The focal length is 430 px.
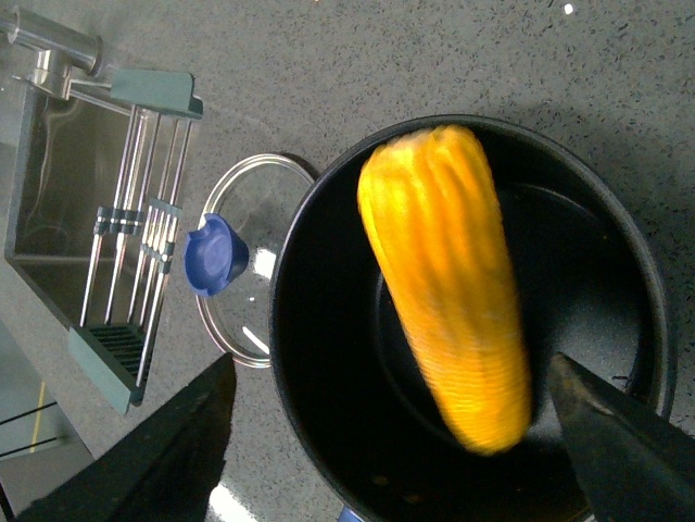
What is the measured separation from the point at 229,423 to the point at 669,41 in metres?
0.221

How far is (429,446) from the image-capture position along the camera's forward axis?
223 millimetres

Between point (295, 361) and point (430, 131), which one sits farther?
point (295, 361)

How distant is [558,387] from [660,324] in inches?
1.96

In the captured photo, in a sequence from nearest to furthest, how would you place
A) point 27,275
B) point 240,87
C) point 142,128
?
point 240,87, point 142,128, point 27,275

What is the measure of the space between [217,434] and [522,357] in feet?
0.474

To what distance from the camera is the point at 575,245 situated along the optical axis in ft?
0.655

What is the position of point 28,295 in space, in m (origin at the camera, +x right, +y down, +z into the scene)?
(-0.535, 0.048, 0.718)

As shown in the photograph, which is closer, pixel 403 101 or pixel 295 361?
pixel 295 361

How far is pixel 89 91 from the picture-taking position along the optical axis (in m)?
0.607

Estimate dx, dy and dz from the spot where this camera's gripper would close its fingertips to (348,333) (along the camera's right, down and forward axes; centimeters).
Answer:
(-0.8, 1.6, 14.7)

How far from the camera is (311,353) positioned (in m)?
0.226

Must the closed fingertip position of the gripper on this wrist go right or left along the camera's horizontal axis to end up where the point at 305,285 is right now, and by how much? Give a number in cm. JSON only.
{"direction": "left", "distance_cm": 2.9}

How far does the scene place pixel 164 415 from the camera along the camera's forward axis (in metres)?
0.076

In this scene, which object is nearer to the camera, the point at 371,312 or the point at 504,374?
the point at 504,374

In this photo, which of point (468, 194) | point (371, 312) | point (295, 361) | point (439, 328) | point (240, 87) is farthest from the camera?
point (240, 87)

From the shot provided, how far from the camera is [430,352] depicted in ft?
0.592

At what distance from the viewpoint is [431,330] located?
0.174 m

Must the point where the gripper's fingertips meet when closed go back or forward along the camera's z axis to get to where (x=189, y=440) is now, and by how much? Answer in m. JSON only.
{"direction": "back", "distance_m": 0.026}

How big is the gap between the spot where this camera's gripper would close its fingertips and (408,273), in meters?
0.070

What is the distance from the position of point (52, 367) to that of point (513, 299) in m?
0.688

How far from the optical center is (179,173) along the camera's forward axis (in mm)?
449

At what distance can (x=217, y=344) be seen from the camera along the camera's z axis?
1.227 ft

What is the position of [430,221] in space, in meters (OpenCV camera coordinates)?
(0.029, -0.016, 0.153)

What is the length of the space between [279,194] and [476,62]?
16.7cm

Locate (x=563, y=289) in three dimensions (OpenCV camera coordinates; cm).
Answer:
(10.1, 1.1, 20.2)
